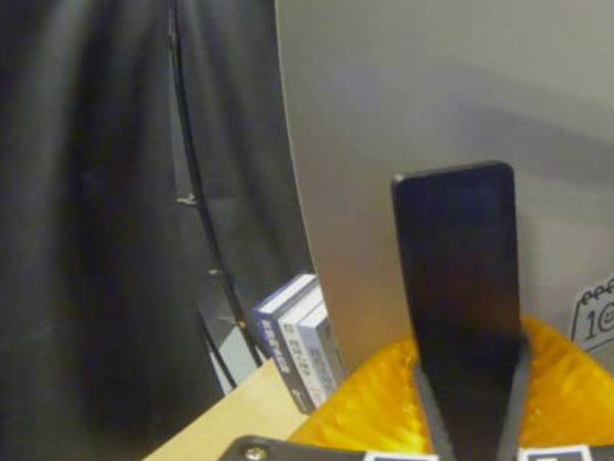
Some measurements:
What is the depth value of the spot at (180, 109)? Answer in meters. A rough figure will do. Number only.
0.92
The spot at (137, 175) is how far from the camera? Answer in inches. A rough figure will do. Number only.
37
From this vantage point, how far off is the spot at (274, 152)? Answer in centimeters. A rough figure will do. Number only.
87
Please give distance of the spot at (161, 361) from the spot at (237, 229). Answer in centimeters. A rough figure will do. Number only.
43
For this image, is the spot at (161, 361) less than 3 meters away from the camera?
yes
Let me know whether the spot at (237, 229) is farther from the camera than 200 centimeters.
no
